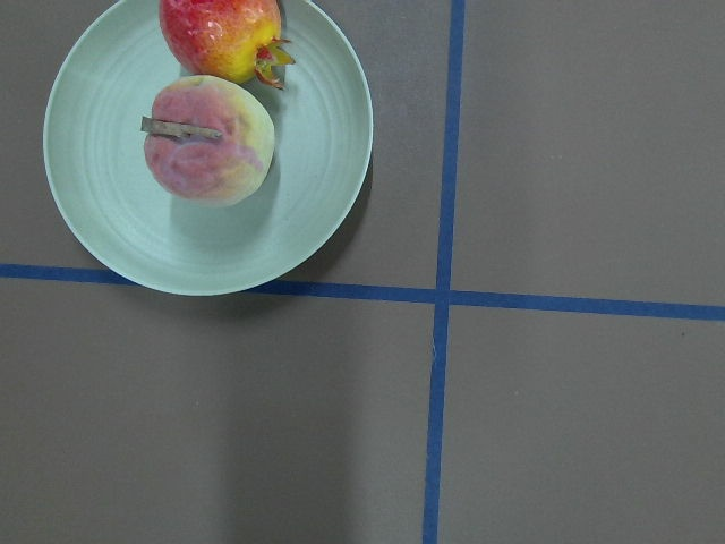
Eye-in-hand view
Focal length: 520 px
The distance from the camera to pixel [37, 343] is 38.2 cm.
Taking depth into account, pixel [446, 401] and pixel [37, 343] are 30.0 cm apart.
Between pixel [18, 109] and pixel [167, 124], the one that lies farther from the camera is pixel [18, 109].
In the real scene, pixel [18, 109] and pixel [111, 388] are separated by 22.4 cm, point to point.
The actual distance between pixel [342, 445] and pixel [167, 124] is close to 24.2 cm.
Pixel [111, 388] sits 37.7 cm from the camera.
